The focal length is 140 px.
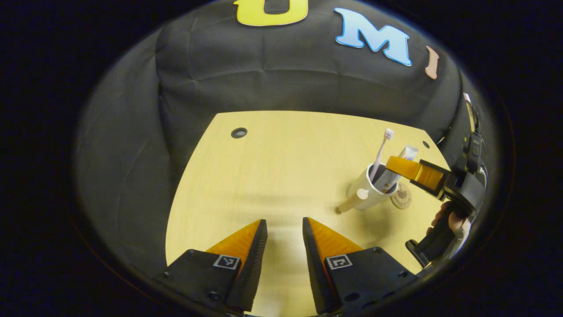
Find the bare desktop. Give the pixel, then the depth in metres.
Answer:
(273,171), 0.374 metres

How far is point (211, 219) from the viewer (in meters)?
0.284

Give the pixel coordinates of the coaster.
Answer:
(401, 197)

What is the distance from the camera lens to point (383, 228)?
0.250 m

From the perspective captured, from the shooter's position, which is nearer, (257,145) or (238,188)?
(238,188)

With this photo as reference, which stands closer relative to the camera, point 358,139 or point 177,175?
point 358,139

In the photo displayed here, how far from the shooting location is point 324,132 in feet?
1.587

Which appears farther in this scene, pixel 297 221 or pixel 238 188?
pixel 238 188

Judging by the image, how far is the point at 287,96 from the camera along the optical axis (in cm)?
56.9

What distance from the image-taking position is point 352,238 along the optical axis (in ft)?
0.804

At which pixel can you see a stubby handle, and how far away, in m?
[352, 201], 0.243 m

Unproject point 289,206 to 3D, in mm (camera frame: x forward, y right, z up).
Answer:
(303, 17, -116)

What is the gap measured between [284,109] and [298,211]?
0.517 meters

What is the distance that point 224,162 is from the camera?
0.401 metres

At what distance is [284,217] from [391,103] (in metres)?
0.797

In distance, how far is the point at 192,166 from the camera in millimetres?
393

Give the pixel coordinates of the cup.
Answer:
(367, 193)

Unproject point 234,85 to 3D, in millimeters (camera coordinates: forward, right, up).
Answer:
(524, -214, 386)

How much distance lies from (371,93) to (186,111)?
96.6 cm

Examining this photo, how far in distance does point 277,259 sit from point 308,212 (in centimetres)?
13.7

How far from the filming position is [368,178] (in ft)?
0.798

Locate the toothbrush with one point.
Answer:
(381, 147)
